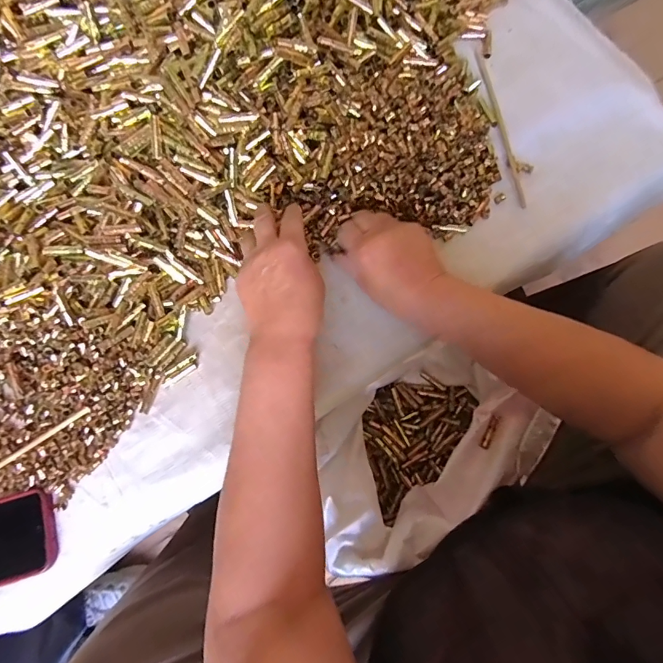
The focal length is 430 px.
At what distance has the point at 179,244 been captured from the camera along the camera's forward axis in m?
0.47

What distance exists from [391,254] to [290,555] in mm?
268

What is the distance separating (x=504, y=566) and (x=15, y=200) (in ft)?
1.95

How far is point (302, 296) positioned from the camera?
1.237 feet

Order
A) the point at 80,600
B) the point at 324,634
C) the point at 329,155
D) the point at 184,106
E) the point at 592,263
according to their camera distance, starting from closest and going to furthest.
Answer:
the point at 324,634
the point at 184,106
the point at 329,155
the point at 80,600
the point at 592,263

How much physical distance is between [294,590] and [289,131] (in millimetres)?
416

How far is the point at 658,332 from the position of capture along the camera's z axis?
1.629 feet

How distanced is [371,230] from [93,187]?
307mm

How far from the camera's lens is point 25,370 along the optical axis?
463 mm

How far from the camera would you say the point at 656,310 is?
0.49 metres

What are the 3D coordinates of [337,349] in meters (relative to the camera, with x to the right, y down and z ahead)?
(0.007, 0.021, 0.494)

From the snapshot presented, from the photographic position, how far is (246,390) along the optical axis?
36.6cm

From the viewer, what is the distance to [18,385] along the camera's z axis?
1.517 ft

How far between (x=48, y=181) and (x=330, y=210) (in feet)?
1.05

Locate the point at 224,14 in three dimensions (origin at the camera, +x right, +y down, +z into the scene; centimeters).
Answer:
(-10.1, -30.1, 41.1)

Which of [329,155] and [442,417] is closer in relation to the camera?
[329,155]

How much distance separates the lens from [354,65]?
0.45 meters

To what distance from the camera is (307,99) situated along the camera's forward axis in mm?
443

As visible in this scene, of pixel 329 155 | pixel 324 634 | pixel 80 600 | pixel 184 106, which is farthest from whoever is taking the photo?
pixel 80 600

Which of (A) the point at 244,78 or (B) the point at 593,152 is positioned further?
(B) the point at 593,152

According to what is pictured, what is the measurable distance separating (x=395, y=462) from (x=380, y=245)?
306 mm

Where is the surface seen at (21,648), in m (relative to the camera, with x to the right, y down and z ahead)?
(-0.366, 0.375, 0.512)

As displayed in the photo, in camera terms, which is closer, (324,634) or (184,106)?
(324,634)
